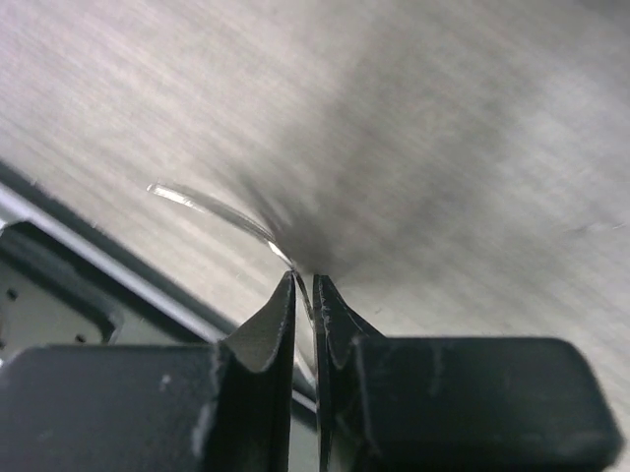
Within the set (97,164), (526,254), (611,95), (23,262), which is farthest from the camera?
(23,262)

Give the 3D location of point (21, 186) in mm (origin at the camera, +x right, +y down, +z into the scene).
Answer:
(-143, -25, 186)

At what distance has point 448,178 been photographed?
0.13 metres

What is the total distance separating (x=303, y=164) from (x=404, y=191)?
0.04m

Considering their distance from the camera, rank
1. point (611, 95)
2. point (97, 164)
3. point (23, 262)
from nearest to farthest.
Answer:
point (611, 95), point (97, 164), point (23, 262)

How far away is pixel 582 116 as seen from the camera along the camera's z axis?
0.362 ft

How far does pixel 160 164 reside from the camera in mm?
151

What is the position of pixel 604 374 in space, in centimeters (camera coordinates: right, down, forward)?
(10.5, 4.9, 13.9)

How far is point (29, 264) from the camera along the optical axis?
18.9cm

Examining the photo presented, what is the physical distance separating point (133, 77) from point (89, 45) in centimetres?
2.0

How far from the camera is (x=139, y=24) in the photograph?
0.13m

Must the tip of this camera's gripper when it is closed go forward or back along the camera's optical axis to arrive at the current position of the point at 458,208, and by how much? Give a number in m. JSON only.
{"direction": "back", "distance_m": 0.020}

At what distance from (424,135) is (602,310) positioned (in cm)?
8.6

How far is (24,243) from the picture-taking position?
18.4 cm

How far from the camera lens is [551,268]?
129mm

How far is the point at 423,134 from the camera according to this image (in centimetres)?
12.3

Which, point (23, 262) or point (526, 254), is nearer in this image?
point (526, 254)

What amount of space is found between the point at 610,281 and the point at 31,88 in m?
0.22

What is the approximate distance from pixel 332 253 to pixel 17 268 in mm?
161

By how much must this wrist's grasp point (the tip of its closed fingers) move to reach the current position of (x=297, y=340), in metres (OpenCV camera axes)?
(-0.005, 0.026, 0.018)

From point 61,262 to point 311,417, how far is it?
14.2 centimetres

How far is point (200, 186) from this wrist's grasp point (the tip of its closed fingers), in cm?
5.7

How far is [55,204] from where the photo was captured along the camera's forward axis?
0.19 metres

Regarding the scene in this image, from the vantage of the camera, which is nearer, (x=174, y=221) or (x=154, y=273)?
(x=174, y=221)

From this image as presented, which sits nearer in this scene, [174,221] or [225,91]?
[225,91]

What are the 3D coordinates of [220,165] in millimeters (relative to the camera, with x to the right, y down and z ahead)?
(-36, -27, 145)

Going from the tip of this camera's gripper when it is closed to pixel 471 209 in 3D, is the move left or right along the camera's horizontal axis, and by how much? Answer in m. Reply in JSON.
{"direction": "right", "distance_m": 0.055}
